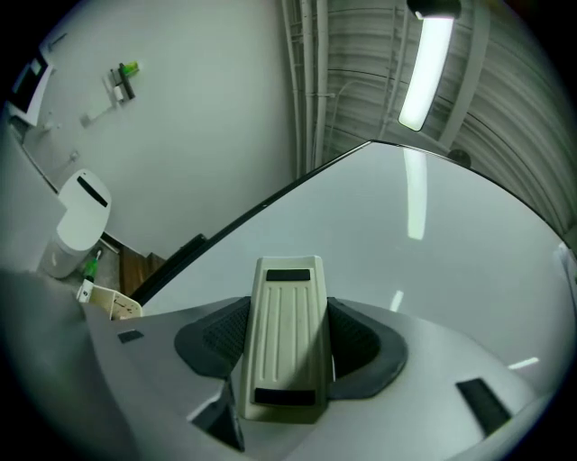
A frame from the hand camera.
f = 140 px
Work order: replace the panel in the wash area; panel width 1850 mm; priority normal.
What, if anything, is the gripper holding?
The gripper is holding a cream-coloured, ribbed block that resembles an eraser.

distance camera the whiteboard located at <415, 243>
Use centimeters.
It's about 12 cm away.

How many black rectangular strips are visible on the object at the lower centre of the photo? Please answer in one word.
Two

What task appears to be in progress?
The task appears to be wiping a glossy white board.

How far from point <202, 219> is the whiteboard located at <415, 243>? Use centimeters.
It comes to 197 cm.

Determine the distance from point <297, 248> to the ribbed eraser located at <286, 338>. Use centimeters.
Roughly 10 cm in a straight line.

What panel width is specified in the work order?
The specified panel width is 1850 mm.

